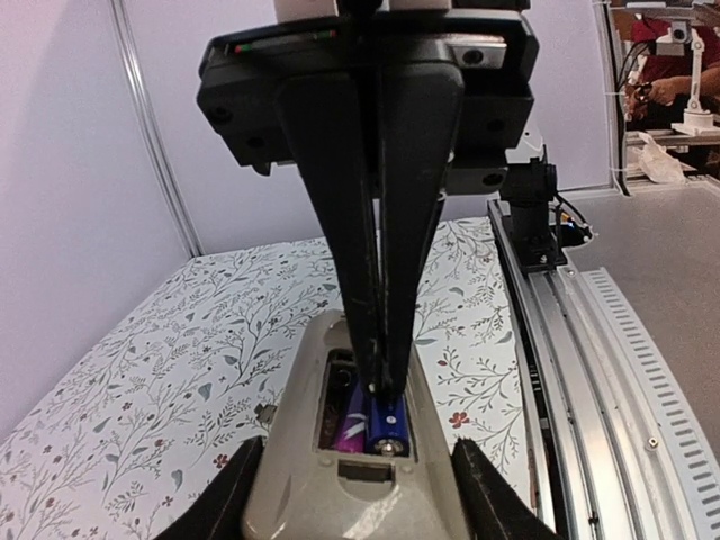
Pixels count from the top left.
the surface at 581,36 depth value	56 centimetres
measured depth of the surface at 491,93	10 centimetres
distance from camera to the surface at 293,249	78 centimetres
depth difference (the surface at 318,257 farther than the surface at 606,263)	26 centimetres
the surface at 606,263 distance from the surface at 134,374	70 centimetres
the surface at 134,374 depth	49 centimetres
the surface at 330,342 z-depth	13 centimetres
